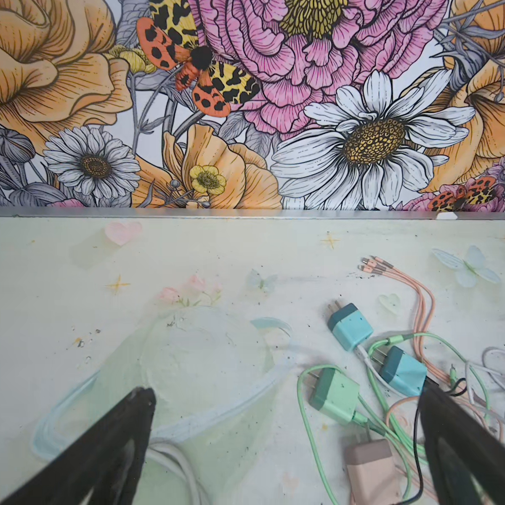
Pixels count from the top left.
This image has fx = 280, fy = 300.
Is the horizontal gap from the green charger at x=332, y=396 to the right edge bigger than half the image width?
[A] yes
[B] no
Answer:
B
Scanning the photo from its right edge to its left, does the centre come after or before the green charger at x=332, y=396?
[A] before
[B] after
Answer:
B
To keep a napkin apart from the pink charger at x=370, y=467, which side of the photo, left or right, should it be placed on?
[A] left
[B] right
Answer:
A
